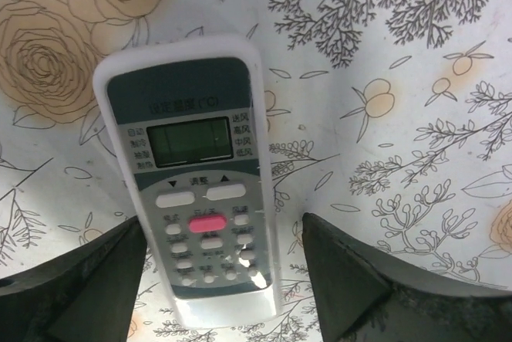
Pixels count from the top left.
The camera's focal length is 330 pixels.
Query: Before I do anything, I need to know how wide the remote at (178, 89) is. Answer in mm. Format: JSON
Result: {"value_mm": 53}
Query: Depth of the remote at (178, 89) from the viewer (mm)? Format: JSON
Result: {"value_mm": 105}
